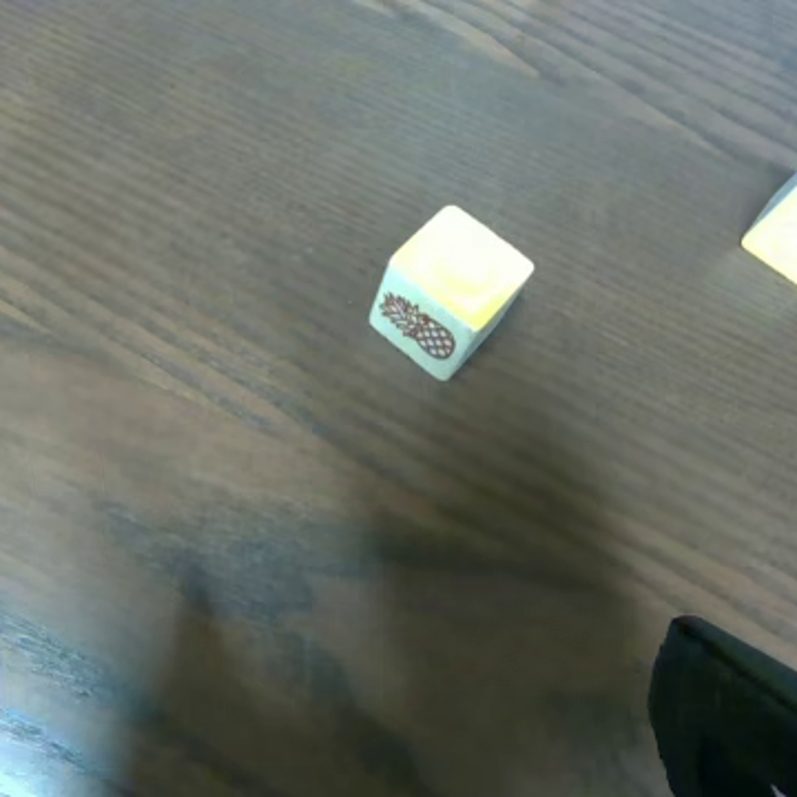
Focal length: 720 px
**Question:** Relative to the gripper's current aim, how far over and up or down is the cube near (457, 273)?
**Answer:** right: 3.6 centimetres; up: 2.0 centimetres

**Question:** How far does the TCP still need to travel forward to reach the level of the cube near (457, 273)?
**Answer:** roughly 10.9 centimetres

